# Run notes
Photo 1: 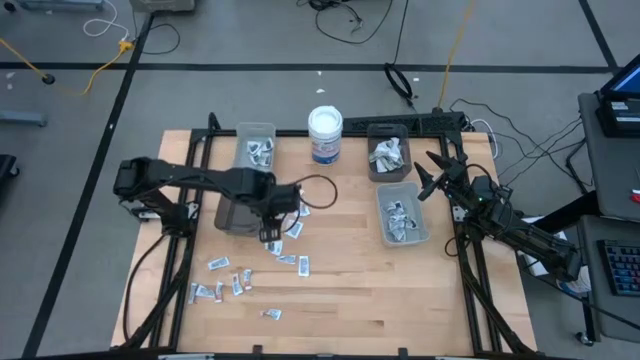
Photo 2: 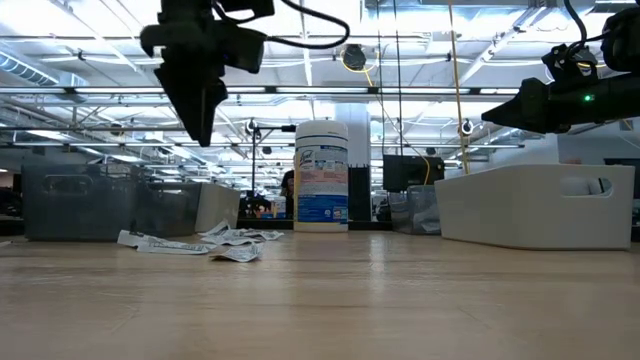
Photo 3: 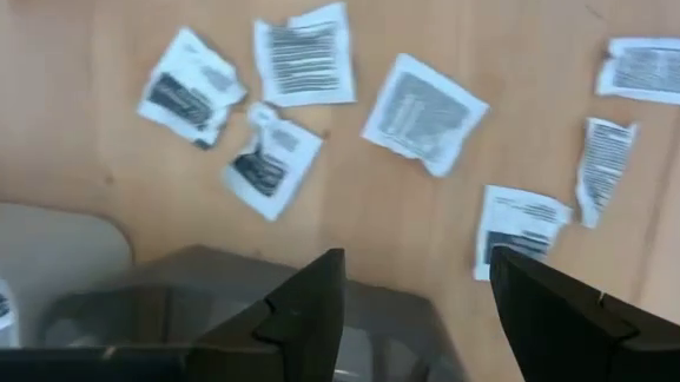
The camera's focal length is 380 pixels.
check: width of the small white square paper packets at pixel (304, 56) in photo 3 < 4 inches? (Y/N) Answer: Y
